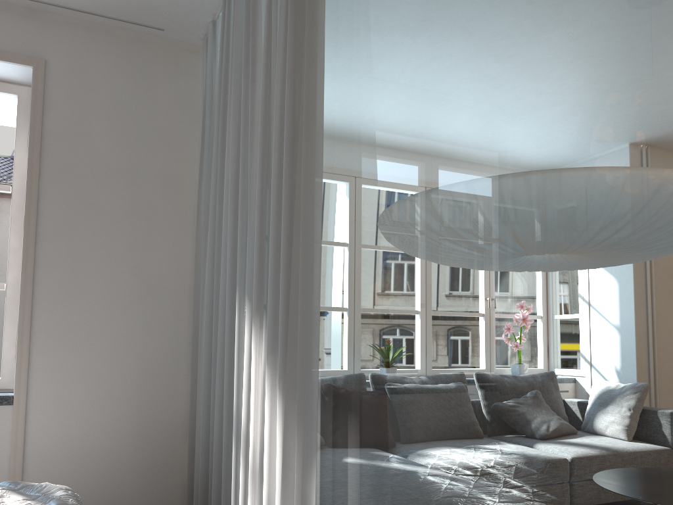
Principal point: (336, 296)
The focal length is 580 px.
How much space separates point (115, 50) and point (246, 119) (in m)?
1.37

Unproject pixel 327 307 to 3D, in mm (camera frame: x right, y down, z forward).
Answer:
(-27, 34, 1777)

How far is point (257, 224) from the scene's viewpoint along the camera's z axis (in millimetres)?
2074

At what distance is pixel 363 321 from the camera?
5.11ft

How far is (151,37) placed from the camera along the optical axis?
326 cm

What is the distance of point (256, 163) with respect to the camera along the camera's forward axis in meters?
2.21

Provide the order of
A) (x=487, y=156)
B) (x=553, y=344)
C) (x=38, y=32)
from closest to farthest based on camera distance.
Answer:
1. (x=553, y=344)
2. (x=487, y=156)
3. (x=38, y=32)

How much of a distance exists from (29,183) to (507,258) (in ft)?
8.88

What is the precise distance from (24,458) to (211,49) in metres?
2.29

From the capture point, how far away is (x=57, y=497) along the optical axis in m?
2.10

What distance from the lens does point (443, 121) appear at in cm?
126

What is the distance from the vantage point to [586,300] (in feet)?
2.91

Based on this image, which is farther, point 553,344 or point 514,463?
point 514,463

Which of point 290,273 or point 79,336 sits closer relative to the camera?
point 290,273

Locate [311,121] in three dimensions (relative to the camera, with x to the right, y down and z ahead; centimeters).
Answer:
(-7, -51, 170)

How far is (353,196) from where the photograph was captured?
1.65m

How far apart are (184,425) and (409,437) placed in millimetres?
2154

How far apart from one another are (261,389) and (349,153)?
86cm

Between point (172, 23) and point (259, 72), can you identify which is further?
point (172, 23)

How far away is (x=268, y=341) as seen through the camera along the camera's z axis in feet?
6.16

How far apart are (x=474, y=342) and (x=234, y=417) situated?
131 centimetres

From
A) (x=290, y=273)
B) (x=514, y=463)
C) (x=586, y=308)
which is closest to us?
(x=586, y=308)

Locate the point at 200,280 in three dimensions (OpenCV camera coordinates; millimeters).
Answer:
(-713, -83, 3054)
